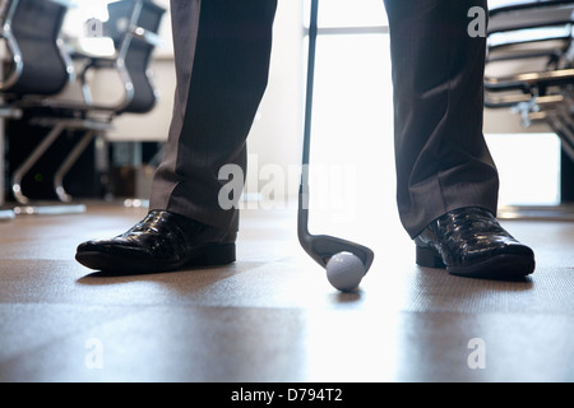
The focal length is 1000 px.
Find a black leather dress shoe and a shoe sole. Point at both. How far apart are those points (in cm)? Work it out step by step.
Black leather dress shoe: at (160, 246), depth ≈ 133.7 cm
Shoe sole: at (152, 267), depth ≈ 132.7 cm
Gap across the image ≈ 2.8 cm
Depth gap = 133.7 - 132.7 = 1.0 cm
Straight-line distance = √(gap across the image² + depth gap²) = √(2.8² + 1.0²) = 3.0 cm
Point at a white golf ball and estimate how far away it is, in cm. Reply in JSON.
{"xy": [345, 270], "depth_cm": 117.3}
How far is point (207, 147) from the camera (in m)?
1.390
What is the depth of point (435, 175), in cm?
137.9
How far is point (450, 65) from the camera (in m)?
1.369
